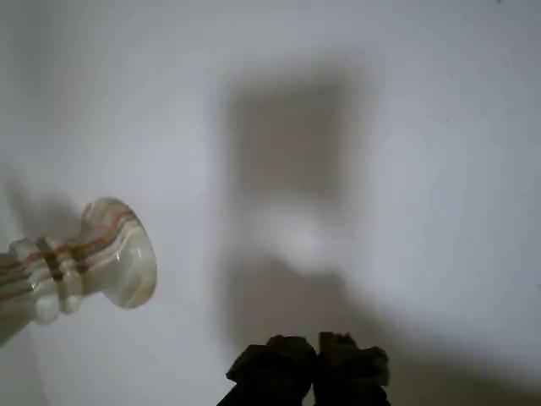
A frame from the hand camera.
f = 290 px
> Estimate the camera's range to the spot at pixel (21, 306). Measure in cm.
Around 12.2 cm.
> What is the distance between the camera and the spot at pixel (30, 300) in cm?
I'd estimate 12.3 cm.
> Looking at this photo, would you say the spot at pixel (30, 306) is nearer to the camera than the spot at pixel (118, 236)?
Yes.
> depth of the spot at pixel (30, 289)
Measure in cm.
Roughly 12.3 cm from the viewpoint.
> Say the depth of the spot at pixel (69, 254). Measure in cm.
Maybe 13.6 cm.
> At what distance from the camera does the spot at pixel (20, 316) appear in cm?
The camera is 12.2 cm from the spot at pixel (20, 316).
